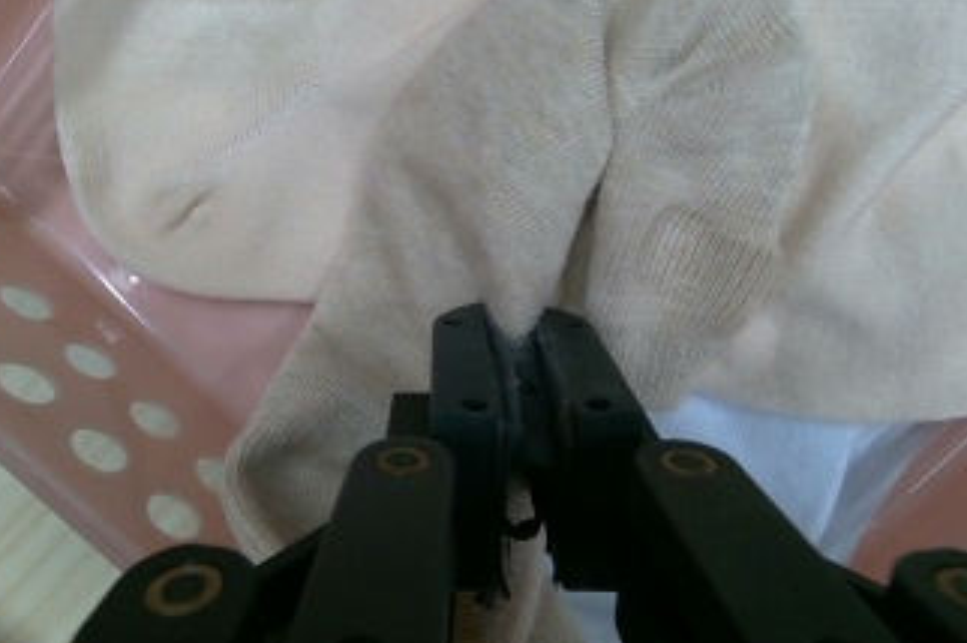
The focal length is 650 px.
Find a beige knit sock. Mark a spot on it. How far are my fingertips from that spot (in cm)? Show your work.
Where the fingertips would meet: at (506, 371), depth ≈ 11.4 cm
Beige knit sock: at (620, 73), depth ≈ 9.4 cm
Forward = object depth − fingertip depth = 9.4 − 11.4 = -2.0 cm
Right of the fingertips ≈ 1.5 cm
Down from the fingertips ≈ -4.4 cm
Distance = √(forward² + right² + down²) = √((-2.0)² + 1.5² + (-4.4)²) = 5.1 cm
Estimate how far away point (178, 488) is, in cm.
9.8
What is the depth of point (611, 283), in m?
0.087
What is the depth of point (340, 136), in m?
0.122
